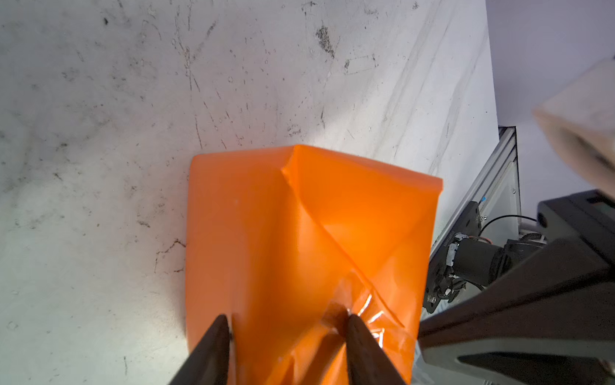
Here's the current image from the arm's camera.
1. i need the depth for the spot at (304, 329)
7.6 cm
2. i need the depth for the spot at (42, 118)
12.1 cm
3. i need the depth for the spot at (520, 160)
60.4 cm
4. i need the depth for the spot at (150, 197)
15.8 cm
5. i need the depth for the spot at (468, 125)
43.2 cm
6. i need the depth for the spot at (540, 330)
10.5 cm
